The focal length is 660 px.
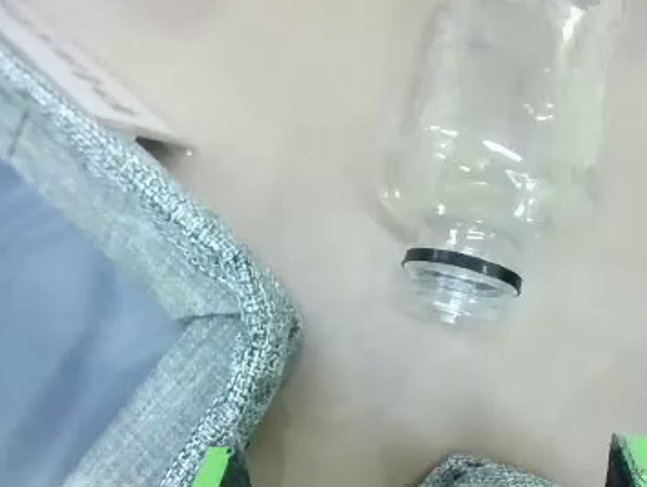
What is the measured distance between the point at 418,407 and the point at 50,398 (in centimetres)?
14.5

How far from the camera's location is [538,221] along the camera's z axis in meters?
0.211

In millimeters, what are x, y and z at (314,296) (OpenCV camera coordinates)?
(-4, 20, 255)

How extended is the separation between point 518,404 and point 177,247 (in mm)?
153

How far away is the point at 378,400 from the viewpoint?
0.815ft

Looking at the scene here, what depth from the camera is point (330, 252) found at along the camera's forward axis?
0.847 ft

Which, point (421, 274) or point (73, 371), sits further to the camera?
point (73, 371)

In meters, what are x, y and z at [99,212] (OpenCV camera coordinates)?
(-0.084, -0.012, 0.239)

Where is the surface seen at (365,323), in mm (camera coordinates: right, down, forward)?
(16, 31, 253)

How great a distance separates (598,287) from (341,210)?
111mm

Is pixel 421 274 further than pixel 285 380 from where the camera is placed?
No

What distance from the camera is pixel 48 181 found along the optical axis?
248 mm

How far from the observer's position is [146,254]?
22.8cm

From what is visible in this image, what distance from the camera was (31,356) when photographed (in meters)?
0.246

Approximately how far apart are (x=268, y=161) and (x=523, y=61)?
108mm

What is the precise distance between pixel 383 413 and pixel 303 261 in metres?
0.066

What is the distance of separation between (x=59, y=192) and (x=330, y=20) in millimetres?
133

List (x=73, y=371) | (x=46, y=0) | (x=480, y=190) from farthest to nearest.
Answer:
(x=46, y=0)
(x=73, y=371)
(x=480, y=190)

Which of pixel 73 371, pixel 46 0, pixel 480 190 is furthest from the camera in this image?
pixel 46 0

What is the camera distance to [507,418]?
248mm

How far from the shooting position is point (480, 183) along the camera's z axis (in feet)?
0.665

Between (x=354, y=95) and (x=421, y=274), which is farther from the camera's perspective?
(x=354, y=95)

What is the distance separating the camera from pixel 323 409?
0.811 feet
